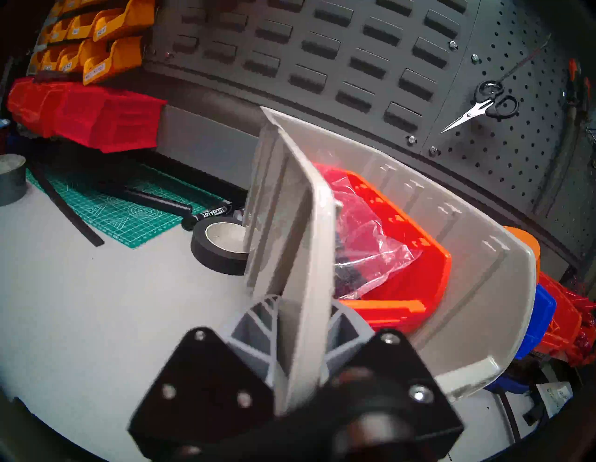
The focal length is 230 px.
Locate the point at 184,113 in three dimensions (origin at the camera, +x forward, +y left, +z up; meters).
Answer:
(0.324, 0.175, 0.182)

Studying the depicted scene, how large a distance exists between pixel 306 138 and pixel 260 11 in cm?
24.6

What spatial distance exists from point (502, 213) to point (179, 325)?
47.6cm

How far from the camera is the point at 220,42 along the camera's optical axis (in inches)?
12.08

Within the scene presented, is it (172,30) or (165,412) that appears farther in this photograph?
(172,30)

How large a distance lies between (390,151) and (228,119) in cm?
26.4

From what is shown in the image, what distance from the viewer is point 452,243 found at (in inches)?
6.49

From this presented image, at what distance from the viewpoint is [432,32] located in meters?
0.253

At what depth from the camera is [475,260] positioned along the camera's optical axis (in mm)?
147

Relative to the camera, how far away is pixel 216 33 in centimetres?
30.1

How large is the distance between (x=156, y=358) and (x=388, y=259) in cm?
20.0

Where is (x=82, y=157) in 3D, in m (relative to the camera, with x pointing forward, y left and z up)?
(0.389, 0.451, 0.153)

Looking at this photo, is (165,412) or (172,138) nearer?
(165,412)

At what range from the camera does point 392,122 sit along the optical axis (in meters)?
0.310

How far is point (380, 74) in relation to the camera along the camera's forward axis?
29.0 cm

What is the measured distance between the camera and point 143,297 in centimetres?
20.7

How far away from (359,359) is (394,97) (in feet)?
1.136

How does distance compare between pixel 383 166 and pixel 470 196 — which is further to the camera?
pixel 470 196

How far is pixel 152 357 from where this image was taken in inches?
6.39

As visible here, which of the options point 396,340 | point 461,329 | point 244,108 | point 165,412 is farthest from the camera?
point 244,108

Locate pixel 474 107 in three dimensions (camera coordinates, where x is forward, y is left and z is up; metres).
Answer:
(0.261, -0.239, 0.166)

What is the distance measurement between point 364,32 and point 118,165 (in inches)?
20.40

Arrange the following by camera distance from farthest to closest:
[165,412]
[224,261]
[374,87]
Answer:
[374,87] → [224,261] → [165,412]
